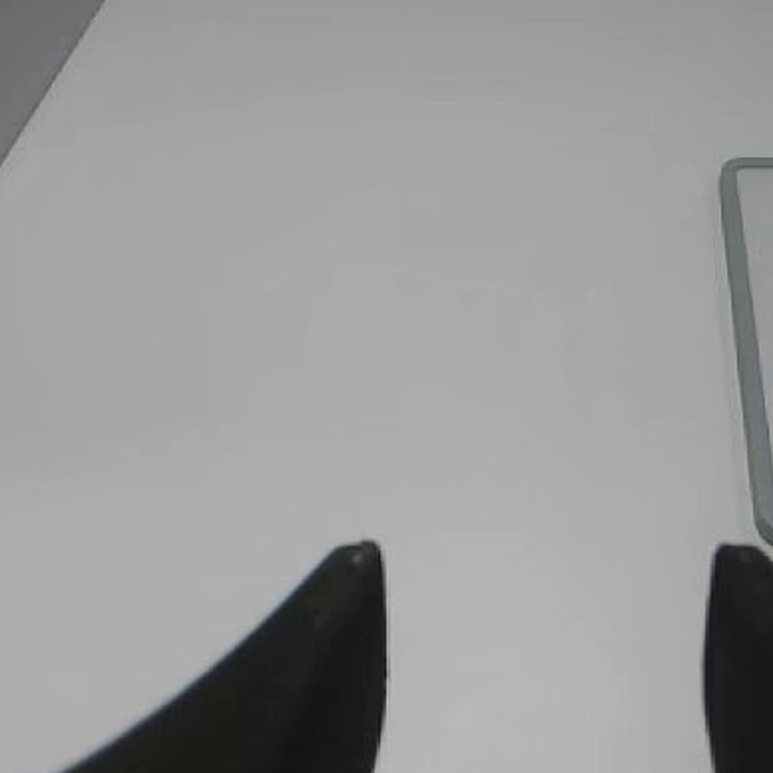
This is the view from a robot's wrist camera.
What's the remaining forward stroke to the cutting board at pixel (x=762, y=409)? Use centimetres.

27.6 cm

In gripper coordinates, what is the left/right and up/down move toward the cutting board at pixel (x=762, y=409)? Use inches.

right by 3.7 in and down by 3.6 in

